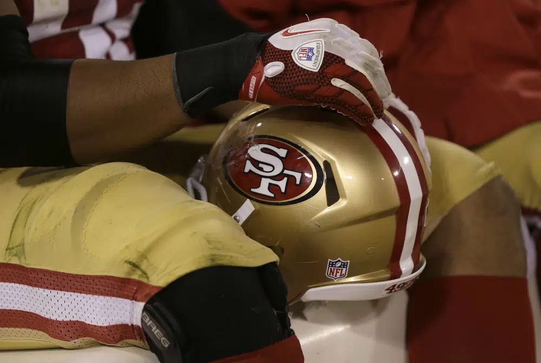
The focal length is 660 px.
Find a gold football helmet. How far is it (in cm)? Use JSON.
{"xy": [323, 196], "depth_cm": 75.9}
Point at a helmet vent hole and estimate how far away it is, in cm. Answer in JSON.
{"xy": [330, 185], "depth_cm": 75.9}
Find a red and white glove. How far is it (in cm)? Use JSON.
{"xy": [320, 71], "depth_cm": 71.1}
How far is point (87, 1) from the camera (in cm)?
89.7
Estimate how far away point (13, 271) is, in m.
0.659
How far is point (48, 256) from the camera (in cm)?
64.5
